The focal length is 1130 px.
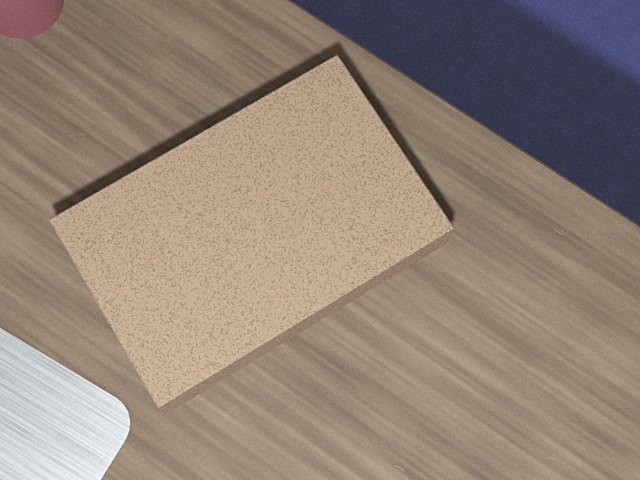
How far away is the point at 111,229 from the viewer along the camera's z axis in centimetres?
57.7

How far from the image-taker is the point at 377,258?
1.881ft

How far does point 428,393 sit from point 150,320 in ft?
0.483

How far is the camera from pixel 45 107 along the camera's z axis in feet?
2.055

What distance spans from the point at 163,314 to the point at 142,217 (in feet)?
0.170

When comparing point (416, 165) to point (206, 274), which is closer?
point (206, 274)

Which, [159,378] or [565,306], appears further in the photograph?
[565,306]

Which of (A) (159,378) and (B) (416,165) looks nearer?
(A) (159,378)

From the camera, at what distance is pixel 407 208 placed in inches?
22.85

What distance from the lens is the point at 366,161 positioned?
587 mm

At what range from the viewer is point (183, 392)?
557mm

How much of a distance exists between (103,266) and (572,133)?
840mm

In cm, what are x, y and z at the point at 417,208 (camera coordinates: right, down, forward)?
(5.0, -1.6, 58.0)

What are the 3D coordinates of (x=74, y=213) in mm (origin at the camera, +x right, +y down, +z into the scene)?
(-125, -14, 579)

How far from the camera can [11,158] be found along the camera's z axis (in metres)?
0.619

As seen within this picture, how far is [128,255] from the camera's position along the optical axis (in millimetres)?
574

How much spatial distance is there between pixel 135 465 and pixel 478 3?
906 mm

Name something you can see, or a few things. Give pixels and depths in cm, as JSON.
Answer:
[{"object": "box", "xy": [251, 232], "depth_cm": 57.7}]
